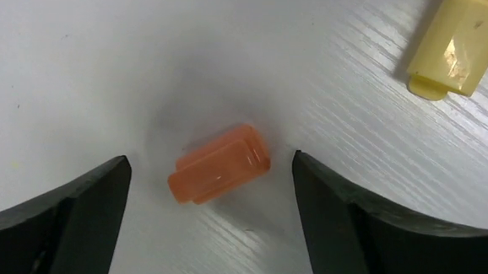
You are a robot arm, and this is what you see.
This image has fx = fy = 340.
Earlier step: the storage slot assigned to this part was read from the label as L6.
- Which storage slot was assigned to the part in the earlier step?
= The part was assigned to storage slot L6.
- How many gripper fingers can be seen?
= Two fingers
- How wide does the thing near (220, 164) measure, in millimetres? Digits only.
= 25
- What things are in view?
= An orange plastic piece and a yellow plastic piece are on a pale grey surface, with two dark gripper fingers at the bottom.
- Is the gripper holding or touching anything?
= The gripper doesn't appear to be holding anything; its fingers are open on either side of the orange piece.
